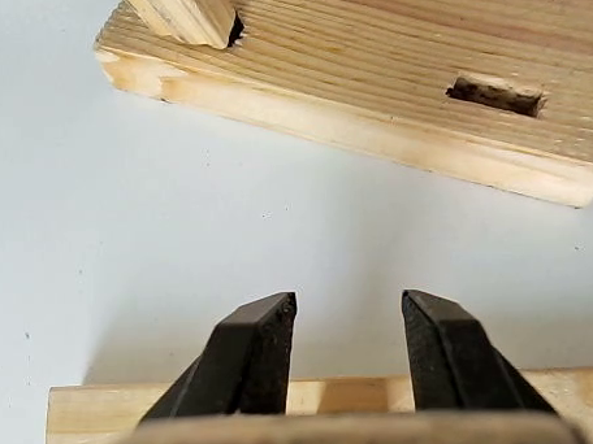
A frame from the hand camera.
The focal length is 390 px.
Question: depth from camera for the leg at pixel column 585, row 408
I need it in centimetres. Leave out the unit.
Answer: 10.5

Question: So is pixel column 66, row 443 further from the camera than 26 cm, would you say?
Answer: No.

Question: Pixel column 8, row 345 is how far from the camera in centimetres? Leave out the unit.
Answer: 18.4

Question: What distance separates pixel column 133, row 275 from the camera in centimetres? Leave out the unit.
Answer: 18.7

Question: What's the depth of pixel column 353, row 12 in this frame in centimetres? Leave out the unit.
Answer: 19.2

